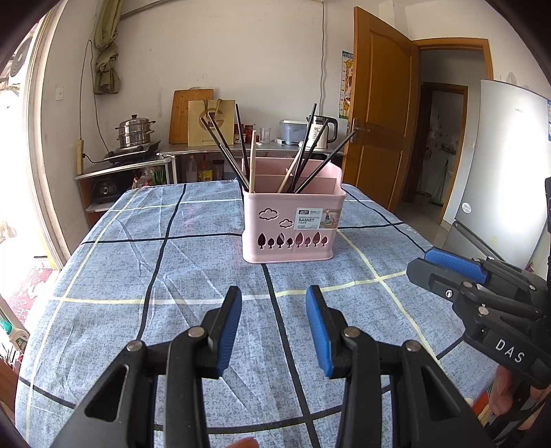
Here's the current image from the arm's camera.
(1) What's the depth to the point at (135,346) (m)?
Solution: 0.062 meters
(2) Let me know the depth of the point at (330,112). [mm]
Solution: 1556 millimeters
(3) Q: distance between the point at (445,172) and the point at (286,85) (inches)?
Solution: 132.4 inches
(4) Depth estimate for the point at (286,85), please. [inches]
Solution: 53.8 inches
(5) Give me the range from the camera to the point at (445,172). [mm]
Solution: 2770 millimeters
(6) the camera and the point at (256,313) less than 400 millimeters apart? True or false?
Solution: true
